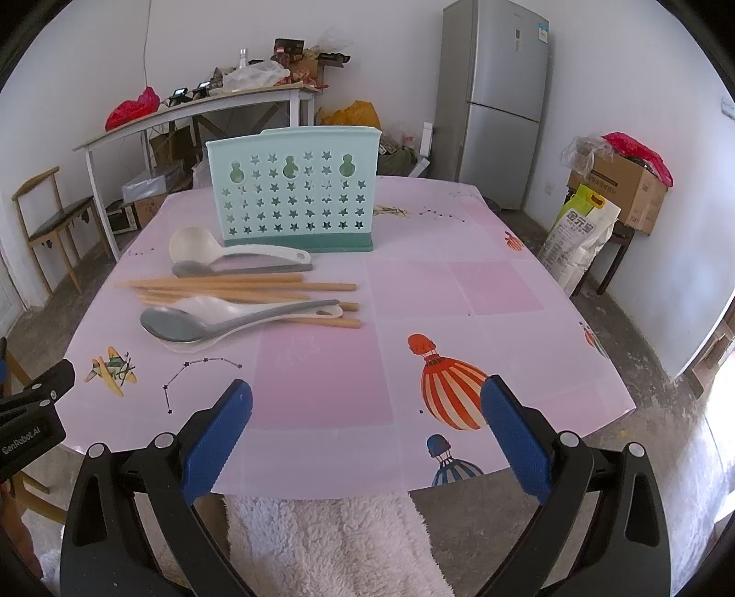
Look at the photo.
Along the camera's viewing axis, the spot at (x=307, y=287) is 27.3 centimetres out.
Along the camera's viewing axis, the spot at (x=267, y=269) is 29.7 centimetres out.
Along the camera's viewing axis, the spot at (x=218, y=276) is 27.7 centimetres out.
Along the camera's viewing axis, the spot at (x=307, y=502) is 13.1 centimetres out.
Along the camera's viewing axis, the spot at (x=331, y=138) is 24.7 centimetres out.
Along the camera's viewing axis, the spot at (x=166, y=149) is 134.2 centimetres out.
